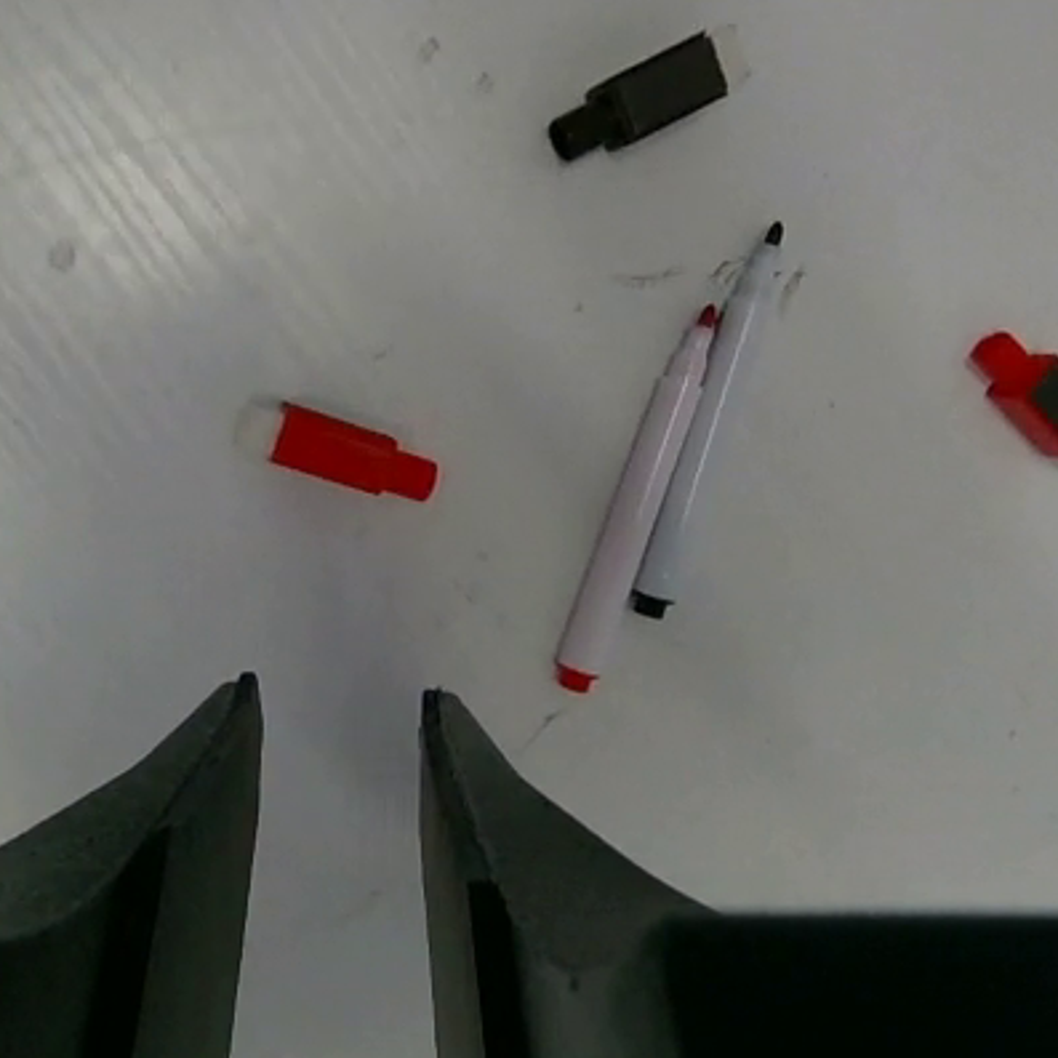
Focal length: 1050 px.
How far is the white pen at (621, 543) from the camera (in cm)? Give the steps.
Real size ≈ 8.7 cm
Endpoints: (570, 687), (708, 306)
Size in pixels = sqrt((708 - 570)^2 + (687 - 306)^2) = 405 px
Distance = focal length * real size / size in pixels = 1050 * 8.7 / 405 = 22.6 cm
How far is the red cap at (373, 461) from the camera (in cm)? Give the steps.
Real size ≈ 3.4 cm
Endpoints: (278, 431), (436, 481)
Size in pixels = sqrt((436 - 278)^2 + (481 - 431)^2) = 166 px
Distance = focal length * real size / size in pixels = 1050 * 3.4 / 166 = 21.5 cm
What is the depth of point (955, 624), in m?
0.26
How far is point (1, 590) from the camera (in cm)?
21.1
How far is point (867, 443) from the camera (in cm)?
24.0
